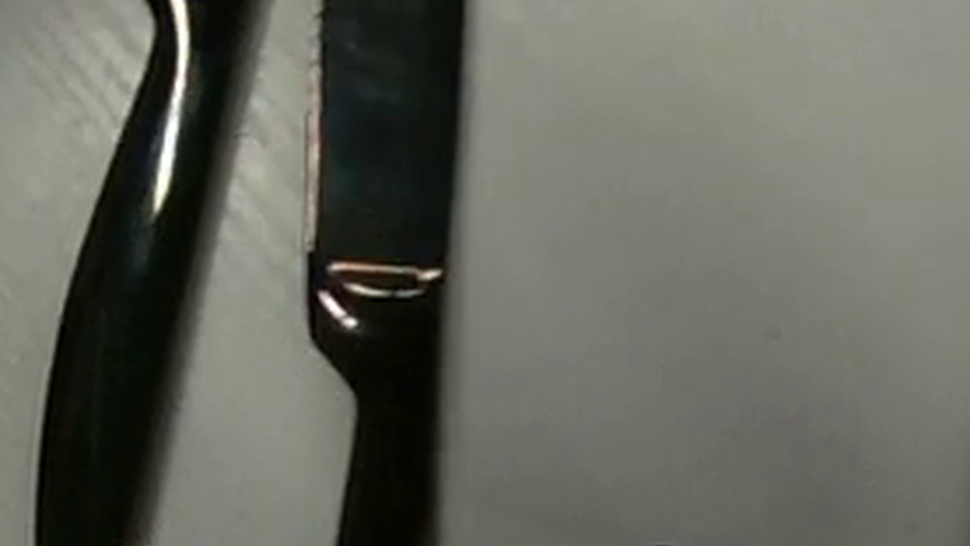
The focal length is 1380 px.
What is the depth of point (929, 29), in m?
0.17
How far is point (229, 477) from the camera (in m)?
0.20
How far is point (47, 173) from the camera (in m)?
0.19
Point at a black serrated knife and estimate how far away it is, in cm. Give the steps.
Position in the image: (390, 47)
Edge pixels: (310, 280), (443, 285)
Span in the image = sqrt((443 - 310)^2 + (285 - 280)^2) = 133 px
Real span: about 1.8 cm
Depth = focal length * real span / span in the image = 1380 * 1.8 / 133 = 18.7 cm
